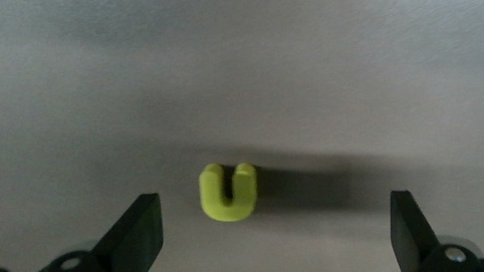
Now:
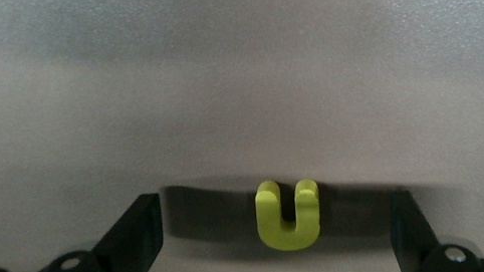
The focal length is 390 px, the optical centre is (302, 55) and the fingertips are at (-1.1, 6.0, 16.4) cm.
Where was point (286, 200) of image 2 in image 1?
[228, 180]
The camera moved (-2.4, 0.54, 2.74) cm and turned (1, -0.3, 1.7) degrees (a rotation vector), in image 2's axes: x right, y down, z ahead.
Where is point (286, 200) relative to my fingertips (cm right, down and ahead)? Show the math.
In image 1: (228, 180)
Lens distortion: small
Corrected for the turn = (228, 180) rotated by (-1, 0.3, -1.7) degrees = (234, 190)
Shift in x = 234 - 286 = -52 px
Pixels from centre = 234 - 302 = -68 px
Depth = (focal length * move right - pixels from centre * move ahead) / shift = (390 * (-2.4) - (-68) * 2.74) / (-52) = (-936 - (-186.32)) / (-52) = -749.68 / (-52) = 14.4 cm
Right of the camera = (x - centre x) * depth / focal length = (286 - 302) * 14.4 / 390 = -0.6 cm
Down from the camera = (y - centre y) * depth / focal length = (200 - 55) * 14.4 / 390 = 5.4 cm
From the fingertips = (right, down, depth) - fingertips = (-0.6, 5.4, 14.4) - (-1.1, 6.0, 16.4) = (0.5, -0.6, -2.0) cm
Would the fingertips close on that exact spot? yes
